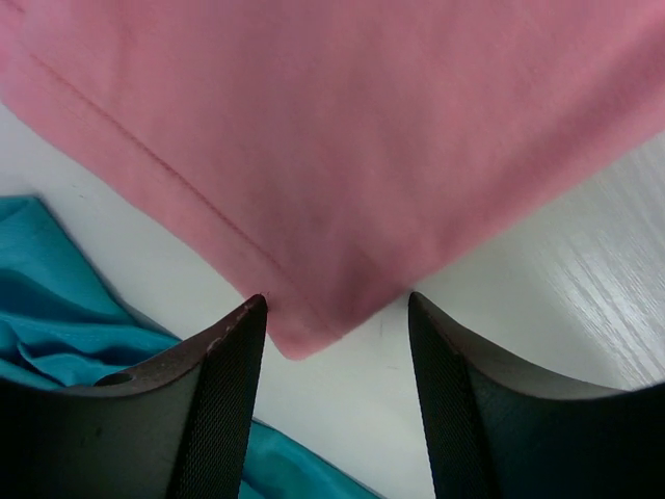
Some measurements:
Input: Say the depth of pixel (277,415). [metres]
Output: 0.214 metres
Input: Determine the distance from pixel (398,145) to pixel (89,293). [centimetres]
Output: 14.5 centimetres
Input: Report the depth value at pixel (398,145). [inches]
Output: 4.6 inches
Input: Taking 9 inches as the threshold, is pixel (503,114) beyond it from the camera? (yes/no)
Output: no
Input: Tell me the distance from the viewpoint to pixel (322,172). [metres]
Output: 0.128 metres
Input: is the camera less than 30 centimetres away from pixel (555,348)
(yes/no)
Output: yes
